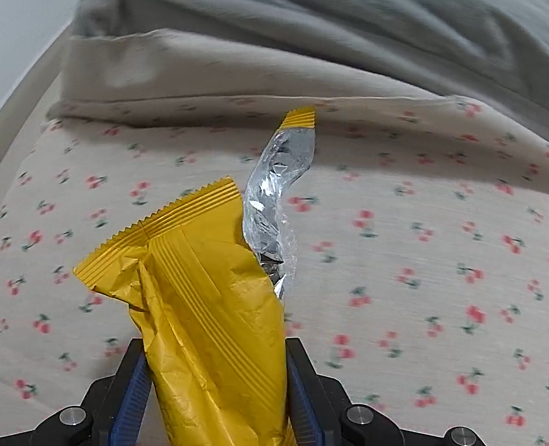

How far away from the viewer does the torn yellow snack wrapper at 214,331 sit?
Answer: roughly 99 mm
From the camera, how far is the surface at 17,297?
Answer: roughly 194 mm
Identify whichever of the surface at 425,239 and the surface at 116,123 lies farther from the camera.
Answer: the surface at 116,123
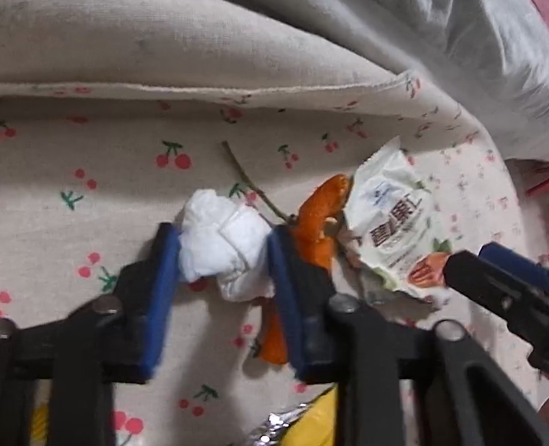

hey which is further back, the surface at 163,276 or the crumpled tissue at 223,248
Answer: the crumpled tissue at 223,248
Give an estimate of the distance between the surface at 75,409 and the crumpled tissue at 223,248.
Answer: roughly 74 mm
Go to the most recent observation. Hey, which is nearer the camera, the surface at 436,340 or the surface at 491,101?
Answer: the surface at 436,340
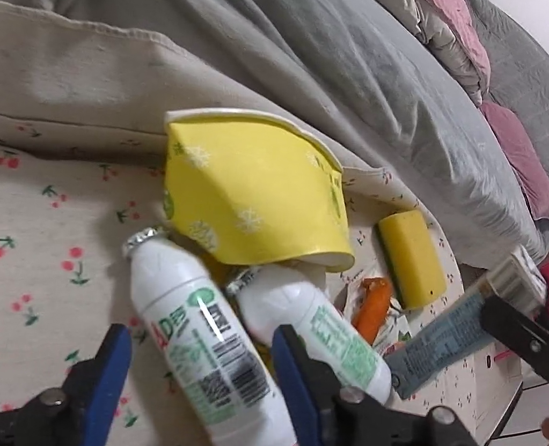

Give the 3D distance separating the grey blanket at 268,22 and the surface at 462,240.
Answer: roughly 588 mm
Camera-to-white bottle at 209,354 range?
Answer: roughly 116 mm
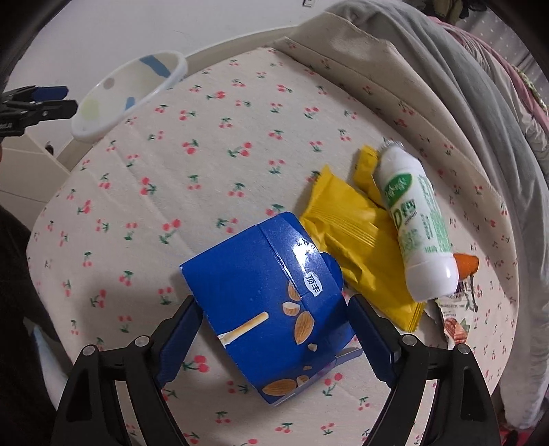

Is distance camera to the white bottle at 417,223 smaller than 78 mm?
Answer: no
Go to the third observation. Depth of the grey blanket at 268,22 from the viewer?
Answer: roughly 151 mm
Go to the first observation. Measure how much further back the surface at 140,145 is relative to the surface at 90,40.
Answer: roughly 44 mm
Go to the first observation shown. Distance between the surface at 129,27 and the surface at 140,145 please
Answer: roughly 88 mm
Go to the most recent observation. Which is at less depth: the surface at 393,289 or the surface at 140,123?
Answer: the surface at 393,289
